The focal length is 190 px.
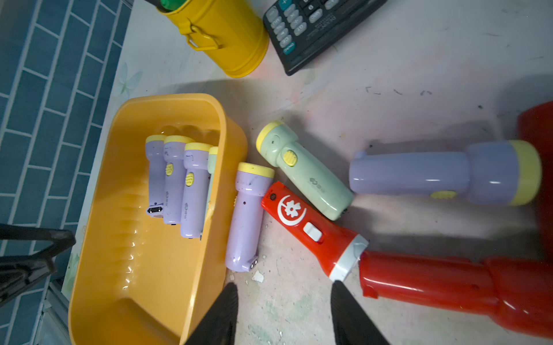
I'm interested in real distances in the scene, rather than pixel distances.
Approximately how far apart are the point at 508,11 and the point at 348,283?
288mm

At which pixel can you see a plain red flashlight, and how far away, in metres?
(448,280), 0.148 metres

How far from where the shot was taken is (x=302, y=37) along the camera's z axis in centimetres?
24.3

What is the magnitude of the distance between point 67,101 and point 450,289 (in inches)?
29.81

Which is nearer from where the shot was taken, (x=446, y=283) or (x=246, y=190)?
(x=446, y=283)

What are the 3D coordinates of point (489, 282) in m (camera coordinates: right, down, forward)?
(0.150, 0.069, 0.138)

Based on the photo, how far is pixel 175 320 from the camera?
0.978 ft

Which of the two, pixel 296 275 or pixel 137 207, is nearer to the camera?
pixel 296 275

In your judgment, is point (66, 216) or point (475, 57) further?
point (66, 216)

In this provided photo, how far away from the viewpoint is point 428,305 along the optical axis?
0.156m

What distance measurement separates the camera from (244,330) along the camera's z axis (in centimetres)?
24.9

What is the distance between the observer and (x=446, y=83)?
0.637 feet

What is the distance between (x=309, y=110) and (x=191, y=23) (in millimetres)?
162

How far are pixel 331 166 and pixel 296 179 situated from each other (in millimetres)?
51

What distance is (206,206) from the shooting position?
0.247m

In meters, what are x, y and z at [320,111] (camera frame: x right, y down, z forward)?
(0.052, -0.080, 0.246)

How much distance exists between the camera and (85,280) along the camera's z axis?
0.304 metres

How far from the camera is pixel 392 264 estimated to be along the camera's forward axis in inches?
6.59
